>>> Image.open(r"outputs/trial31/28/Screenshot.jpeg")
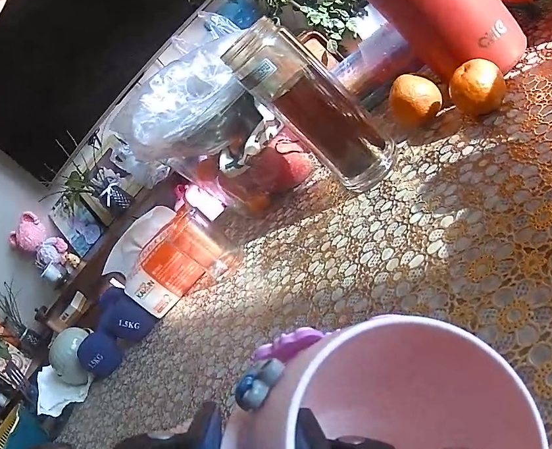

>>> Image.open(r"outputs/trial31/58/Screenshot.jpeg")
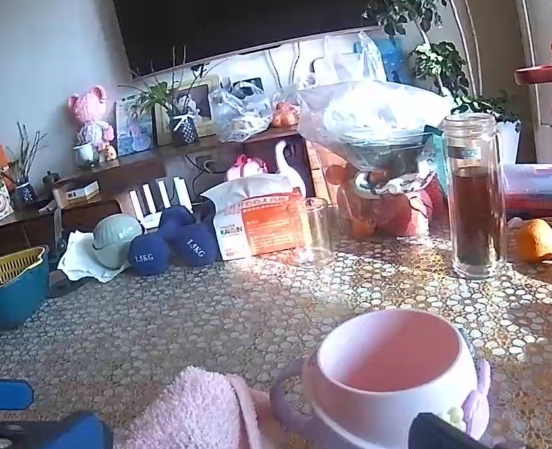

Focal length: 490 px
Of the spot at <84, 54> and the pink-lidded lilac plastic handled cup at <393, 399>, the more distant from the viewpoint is the spot at <84, 54>.
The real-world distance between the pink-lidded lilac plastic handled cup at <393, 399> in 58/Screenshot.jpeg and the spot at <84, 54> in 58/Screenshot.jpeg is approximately 2.389 m.
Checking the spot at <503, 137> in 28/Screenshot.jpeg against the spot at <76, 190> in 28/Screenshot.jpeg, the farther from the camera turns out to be the spot at <76, 190> in 28/Screenshot.jpeg.
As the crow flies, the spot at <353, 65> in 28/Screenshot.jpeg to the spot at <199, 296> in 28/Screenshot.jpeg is 0.350 m.
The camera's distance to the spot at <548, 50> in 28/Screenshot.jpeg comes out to 0.365 m.
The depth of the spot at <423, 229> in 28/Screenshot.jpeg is 0.334 m.
